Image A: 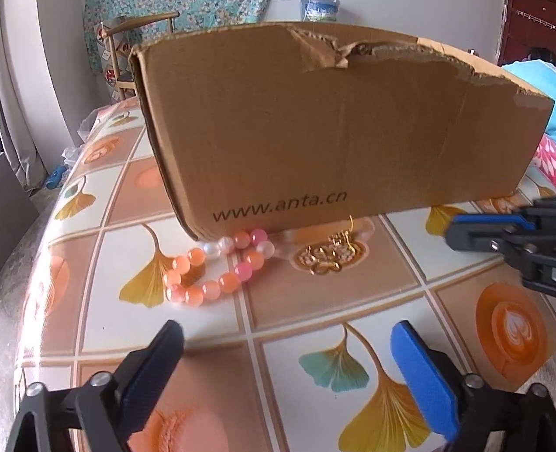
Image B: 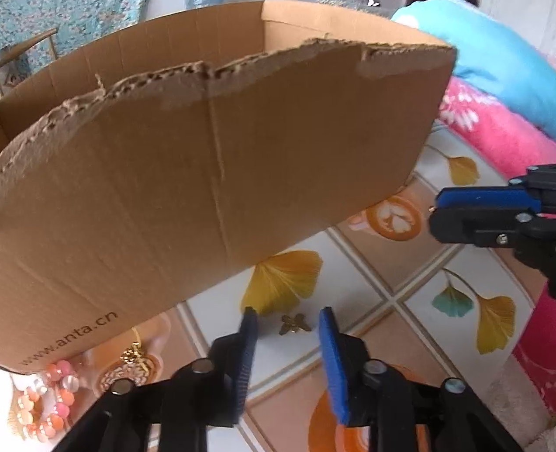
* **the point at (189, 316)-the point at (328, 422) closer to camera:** The point at (328, 422).
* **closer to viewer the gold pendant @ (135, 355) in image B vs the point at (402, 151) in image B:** The gold pendant @ (135, 355) in image B.
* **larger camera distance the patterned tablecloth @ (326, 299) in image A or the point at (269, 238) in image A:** The point at (269, 238) in image A.
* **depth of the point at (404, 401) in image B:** 57 mm.
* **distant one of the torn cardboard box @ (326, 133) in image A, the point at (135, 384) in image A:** The torn cardboard box @ (326, 133) in image A.
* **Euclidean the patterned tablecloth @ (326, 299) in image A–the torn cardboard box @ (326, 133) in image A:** 75 mm.
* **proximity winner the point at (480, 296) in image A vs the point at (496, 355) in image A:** The point at (496, 355) in image A.
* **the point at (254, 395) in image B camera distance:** 102 mm.
